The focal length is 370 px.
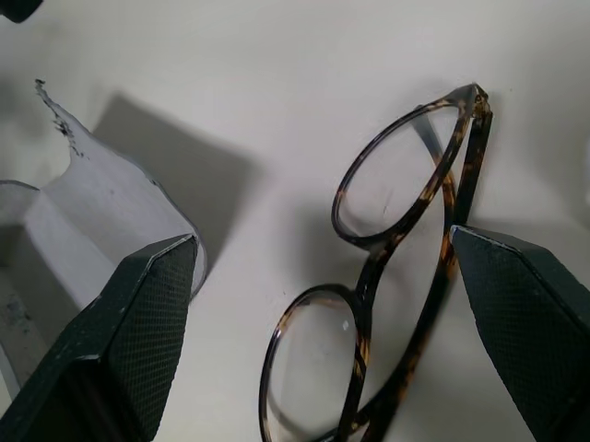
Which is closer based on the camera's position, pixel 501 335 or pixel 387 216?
pixel 501 335

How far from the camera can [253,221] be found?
0.513 ft

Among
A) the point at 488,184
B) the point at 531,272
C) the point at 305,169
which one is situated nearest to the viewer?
the point at 531,272

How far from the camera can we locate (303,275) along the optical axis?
0.137 metres

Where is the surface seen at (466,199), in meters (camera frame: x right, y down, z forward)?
(0.056, -0.007, 0.116)

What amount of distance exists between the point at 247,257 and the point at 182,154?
76 mm

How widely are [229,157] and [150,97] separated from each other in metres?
0.092

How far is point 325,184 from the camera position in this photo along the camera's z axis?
0.481 feet

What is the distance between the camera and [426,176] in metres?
0.127

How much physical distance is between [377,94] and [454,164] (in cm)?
4.7

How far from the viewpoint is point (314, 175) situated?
15.1 cm

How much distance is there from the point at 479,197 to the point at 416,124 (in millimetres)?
37

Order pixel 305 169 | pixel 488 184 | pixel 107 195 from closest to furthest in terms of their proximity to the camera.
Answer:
pixel 488 184
pixel 305 169
pixel 107 195

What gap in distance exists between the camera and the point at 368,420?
0.109 m

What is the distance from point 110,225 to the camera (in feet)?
0.665

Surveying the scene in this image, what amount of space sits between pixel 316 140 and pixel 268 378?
9.7 cm

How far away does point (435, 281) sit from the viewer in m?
0.113

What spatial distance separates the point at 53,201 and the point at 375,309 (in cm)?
21.8

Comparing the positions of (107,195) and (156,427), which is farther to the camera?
(107,195)

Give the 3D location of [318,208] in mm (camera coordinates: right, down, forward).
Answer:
(11, -5, 144)

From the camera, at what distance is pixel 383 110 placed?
0.145 m

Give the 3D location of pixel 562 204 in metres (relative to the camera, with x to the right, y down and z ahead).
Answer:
(0.079, -0.004, 0.104)

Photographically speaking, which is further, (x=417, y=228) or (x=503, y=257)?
(x=417, y=228)
